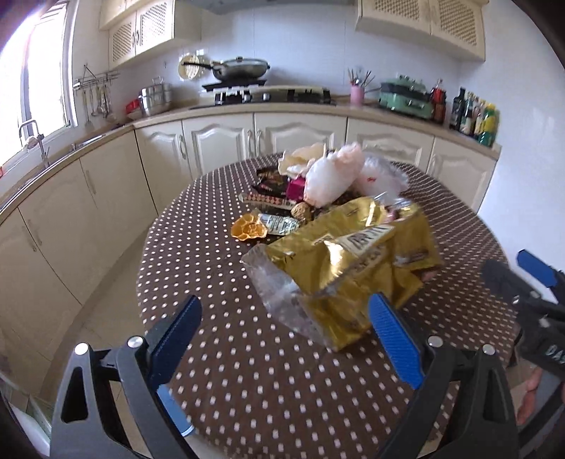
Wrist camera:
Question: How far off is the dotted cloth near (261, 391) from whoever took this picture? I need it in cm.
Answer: Roughly 12.1 cm.

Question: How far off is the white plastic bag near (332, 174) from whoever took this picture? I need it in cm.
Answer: Roughly 23.8 cm.

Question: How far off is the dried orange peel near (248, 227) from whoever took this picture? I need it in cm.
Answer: Roughly 25.3 cm.

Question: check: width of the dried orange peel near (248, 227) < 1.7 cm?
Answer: No

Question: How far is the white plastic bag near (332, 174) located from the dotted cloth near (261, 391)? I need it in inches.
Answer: Roughly 8.8 in.

